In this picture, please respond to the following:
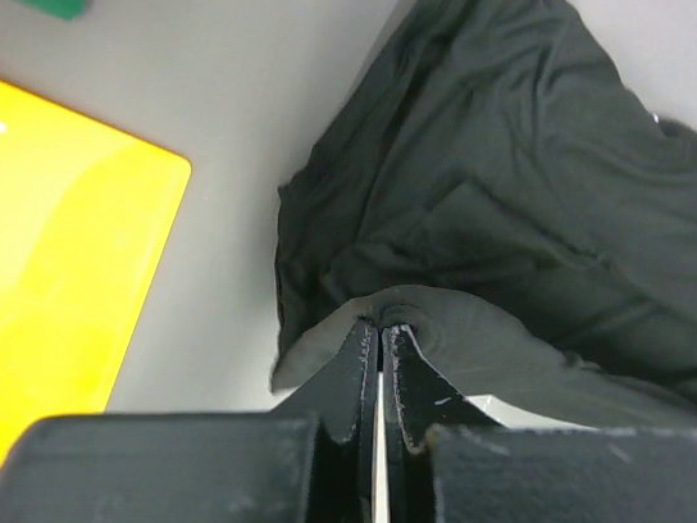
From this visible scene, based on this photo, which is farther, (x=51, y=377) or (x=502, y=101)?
(x=51, y=377)

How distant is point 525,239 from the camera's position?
345mm

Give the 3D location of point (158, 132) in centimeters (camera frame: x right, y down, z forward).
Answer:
(-12.6, -8.5, 33.8)

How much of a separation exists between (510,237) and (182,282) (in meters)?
0.234

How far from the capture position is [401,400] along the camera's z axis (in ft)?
0.277

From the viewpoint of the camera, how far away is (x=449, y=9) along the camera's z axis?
31.3 cm

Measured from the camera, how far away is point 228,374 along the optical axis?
0.379 m

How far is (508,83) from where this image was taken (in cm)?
32.3

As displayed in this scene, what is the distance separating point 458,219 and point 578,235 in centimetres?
9.1

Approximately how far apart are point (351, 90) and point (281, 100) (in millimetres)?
47

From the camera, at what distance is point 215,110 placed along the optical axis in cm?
33.6

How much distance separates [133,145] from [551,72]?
0.917 ft

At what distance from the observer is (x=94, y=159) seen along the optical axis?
0.337 metres

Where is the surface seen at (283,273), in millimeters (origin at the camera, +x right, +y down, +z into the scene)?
(-44, 8, 347)

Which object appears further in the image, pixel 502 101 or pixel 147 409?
pixel 147 409

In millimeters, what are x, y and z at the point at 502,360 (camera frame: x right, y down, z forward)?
(109, 70, 346)

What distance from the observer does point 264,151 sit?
1.125 feet

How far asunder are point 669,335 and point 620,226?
0.100m

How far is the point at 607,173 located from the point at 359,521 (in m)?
0.348

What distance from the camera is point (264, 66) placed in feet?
1.083

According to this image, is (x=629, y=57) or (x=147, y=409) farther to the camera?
(x=147, y=409)
